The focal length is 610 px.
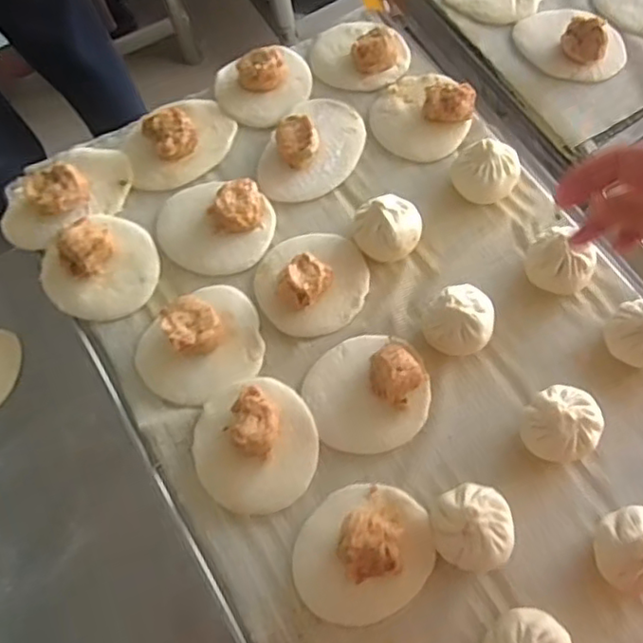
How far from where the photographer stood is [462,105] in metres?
0.53

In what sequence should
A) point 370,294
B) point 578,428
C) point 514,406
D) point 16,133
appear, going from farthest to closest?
point 16,133, point 370,294, point 514,406, point 578,428

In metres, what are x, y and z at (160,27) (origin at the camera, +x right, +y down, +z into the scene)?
(-0.363, -0.699, 1.530)

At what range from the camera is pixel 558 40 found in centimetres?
55.9

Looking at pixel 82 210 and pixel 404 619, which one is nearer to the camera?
pixel 404 619

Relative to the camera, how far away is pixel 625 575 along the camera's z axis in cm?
37.6

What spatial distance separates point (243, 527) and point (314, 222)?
25.1cm

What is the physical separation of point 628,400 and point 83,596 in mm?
427

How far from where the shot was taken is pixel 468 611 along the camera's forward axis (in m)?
0.40

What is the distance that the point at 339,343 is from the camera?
0.49 meters

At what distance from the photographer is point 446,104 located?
1.762 feet

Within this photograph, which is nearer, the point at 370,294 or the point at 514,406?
the point at 514,406

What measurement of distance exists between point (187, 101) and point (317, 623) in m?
0.45

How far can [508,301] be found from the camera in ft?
1.58

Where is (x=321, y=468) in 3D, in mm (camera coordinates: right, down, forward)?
(4, 108, 454)

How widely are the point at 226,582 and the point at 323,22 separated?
1365 millimetres

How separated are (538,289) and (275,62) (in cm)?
31.3

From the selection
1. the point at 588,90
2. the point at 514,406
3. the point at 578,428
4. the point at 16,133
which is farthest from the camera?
the point at 16,133

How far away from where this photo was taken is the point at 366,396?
46.3 centimetres

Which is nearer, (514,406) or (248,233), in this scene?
(514,406)

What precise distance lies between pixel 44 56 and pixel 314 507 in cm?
97.8

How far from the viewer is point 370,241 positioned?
49.6 cm

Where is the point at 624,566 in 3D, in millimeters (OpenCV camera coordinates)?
(201, 162, 376)
